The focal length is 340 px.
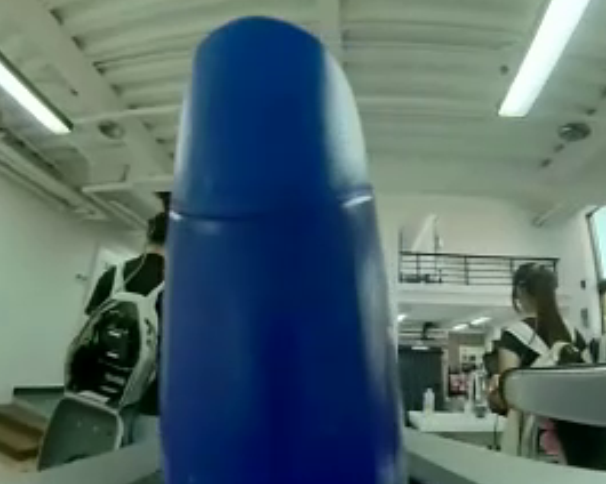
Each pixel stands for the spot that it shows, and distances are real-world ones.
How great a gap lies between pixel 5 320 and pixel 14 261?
25.48 inches

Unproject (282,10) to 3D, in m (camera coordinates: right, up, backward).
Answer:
(-0.113, 1.297, -1.723)

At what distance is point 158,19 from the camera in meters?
1.78

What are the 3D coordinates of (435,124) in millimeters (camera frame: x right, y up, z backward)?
(1036, 928, -2540)

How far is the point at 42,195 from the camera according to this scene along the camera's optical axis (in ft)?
11.18

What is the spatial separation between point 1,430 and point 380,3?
14.220 ft

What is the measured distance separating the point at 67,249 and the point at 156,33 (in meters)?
3.21

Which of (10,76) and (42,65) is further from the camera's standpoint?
(42,65)

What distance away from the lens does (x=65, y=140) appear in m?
3.01

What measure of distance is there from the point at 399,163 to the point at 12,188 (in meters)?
3.94

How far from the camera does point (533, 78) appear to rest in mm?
1496

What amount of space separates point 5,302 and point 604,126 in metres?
5.65

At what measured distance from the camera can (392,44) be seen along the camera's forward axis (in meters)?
1.88

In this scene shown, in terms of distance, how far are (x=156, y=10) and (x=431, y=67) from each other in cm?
170.3

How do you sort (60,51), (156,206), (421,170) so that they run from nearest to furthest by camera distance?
(60,51)
(421,170)
(156,206)

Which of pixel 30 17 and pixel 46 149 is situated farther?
pixel 46 149

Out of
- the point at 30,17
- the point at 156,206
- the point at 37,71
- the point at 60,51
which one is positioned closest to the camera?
the point at 30,17

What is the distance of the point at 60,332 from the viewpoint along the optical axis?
147.80 inches

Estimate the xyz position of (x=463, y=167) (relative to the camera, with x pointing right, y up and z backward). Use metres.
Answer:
(1.442, 0.677, -2.925)

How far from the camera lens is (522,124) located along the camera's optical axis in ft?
7.74

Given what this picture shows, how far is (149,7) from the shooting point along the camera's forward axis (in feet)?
5.54

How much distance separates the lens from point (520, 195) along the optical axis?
285.0 centimetres
